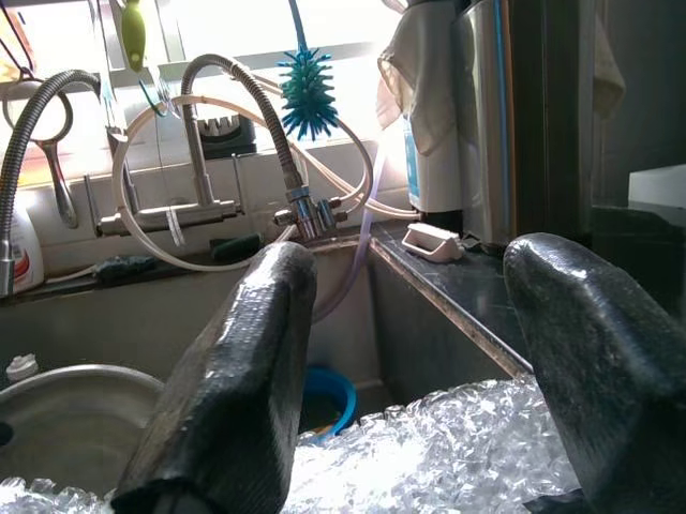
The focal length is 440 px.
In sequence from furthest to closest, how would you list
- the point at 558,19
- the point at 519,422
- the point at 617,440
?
the point at 558,19 → the point at 519,422 → the point at 617,440

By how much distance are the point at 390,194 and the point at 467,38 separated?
24.7 centimetres

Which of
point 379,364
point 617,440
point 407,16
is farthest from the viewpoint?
point 379,364

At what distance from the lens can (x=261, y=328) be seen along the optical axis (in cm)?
6.2

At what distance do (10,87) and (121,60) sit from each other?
0.149 meters

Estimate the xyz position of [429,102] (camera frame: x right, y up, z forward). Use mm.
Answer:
(96, 165, 458)

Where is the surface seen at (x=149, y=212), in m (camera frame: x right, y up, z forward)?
(-0.244, 0.052, 0.535)

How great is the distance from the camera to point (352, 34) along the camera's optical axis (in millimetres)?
594

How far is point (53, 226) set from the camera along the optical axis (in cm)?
57.0

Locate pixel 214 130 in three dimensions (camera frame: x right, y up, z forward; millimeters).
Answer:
(-175, 170, 581)

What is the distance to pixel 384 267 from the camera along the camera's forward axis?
1.586ft

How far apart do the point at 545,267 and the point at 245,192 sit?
20.80 inches

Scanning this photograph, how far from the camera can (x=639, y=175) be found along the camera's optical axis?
1.877 feet

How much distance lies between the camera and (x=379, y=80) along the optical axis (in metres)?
0.548

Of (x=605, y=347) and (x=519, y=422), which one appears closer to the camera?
(x=605, y=347)

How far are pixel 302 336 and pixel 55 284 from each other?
1.938 ft

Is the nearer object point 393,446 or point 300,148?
point 393,446

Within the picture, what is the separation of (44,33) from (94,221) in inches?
10.19

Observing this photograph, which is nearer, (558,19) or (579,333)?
(579,333)

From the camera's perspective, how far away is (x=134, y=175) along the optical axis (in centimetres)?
56.3

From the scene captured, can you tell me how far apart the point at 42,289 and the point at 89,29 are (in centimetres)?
34.5

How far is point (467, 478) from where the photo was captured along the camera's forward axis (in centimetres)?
12.9

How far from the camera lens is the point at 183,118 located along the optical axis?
526mm
